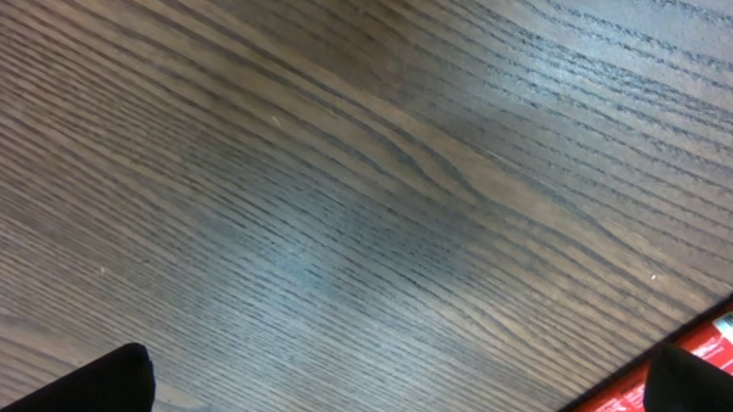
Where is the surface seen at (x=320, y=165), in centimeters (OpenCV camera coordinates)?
(-1.6, -1.4, 16.9)

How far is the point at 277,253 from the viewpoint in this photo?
0.603 ft

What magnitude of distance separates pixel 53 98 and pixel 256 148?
0.248 ft

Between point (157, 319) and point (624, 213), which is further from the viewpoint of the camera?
point (157, 319)

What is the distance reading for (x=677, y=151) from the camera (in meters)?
0.150

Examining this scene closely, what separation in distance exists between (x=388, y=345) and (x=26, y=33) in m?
0.174

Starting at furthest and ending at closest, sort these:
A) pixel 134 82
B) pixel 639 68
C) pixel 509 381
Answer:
pixel 509 381 > pixel 134 82 > pixel 639 68

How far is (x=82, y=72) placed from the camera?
16.8cm

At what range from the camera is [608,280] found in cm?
16.9

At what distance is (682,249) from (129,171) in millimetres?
206

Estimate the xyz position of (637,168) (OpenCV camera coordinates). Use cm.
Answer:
(9.3, -1.3, 15.3)

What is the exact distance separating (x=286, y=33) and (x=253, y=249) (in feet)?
0.267

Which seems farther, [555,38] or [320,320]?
[320,320]

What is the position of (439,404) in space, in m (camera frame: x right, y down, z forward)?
(0.032, 0.086, 0.200)

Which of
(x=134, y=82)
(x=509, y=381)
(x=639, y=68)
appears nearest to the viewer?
(x=639, y=68)

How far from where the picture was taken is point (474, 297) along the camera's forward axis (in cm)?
18.0

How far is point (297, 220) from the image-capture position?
0.584ft

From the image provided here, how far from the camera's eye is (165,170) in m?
0.177

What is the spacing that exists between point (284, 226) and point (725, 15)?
0.528ft

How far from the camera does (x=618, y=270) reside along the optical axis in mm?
167

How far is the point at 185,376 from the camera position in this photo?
0.700 ft

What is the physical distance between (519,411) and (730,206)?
115 millimetres

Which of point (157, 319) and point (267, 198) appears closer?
point (267, 198)
